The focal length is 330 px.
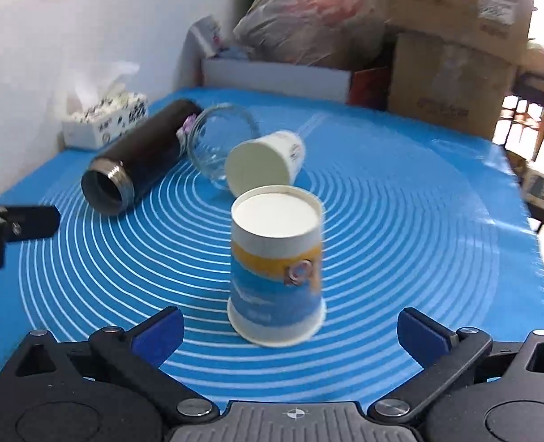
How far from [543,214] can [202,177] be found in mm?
743

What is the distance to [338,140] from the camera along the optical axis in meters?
0.479

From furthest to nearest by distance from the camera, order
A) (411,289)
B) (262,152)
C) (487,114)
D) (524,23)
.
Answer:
(487,114) → (524,23) → (262,152) → (411,289)

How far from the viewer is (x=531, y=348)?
66 mm

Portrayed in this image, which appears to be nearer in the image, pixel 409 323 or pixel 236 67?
pixel 409 323

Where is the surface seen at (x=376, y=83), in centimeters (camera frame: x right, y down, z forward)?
(22.3, -30.2, 66.1)

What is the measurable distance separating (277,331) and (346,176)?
23.9 cm

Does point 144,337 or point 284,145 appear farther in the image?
point 284,145

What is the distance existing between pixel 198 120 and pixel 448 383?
1.128ft

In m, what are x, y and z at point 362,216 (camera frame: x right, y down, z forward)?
(0.091, -0.005, 0.328)

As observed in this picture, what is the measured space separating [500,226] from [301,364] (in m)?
0.280

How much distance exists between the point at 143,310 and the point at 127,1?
57.9 centimetres

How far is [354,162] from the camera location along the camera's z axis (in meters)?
0.424

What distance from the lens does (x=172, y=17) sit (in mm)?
618

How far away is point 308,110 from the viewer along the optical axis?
58.8 centimetres

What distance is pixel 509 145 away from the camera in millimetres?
610

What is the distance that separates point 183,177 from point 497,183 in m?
0.426

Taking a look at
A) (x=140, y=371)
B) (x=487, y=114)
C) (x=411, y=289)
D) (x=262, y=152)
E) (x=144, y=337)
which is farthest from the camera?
(x=487, y=114)

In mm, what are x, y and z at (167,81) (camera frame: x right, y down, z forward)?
(-239, -314, 683)

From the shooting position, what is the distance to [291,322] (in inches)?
7.97

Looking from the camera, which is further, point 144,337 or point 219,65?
point 219,65

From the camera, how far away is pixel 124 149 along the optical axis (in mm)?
320

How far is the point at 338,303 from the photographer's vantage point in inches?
9.43
